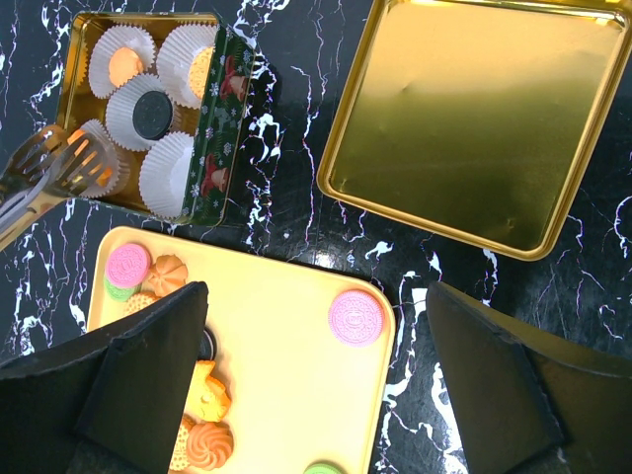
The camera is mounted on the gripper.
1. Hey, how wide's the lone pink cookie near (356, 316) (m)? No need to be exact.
0.04 m
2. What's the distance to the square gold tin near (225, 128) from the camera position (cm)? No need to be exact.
33 cm
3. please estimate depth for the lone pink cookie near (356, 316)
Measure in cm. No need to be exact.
30 cm
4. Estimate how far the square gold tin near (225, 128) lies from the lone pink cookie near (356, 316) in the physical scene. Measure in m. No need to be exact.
0.19 m
